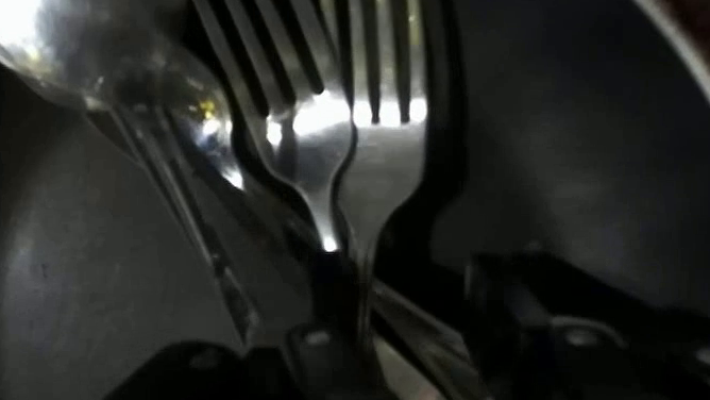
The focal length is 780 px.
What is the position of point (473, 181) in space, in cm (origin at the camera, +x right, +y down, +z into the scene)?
(2.7, -0.4, 18.7)

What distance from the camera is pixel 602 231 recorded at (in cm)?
18.1

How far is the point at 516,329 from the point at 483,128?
57 millimetres

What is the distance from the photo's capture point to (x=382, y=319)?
0.179 m

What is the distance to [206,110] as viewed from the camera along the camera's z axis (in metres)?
0.164

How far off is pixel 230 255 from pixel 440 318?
55mm

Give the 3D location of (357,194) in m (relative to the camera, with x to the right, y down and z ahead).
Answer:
(0.000, -0.001, 0.171)

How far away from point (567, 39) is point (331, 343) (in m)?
0.085

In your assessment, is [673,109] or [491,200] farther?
[491,200]

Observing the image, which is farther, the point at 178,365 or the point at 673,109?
the point at 673,109

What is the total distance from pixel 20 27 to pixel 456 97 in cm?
9.5

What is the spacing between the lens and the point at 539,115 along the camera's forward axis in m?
0.180

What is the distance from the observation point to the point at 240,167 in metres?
0.168

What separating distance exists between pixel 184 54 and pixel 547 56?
0.077 metres

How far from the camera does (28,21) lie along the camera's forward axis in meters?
0.143

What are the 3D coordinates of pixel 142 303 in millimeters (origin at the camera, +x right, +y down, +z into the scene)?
(-52, 25, 185)

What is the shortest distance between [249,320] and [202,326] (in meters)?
0.032

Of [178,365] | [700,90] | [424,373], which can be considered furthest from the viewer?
[424,373]

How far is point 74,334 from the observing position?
0.602ft

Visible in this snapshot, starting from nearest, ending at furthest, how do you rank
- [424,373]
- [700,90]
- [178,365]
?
[178,365] < [700,90] < [424,373]

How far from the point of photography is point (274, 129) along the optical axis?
0.555ft

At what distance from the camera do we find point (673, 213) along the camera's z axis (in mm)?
169
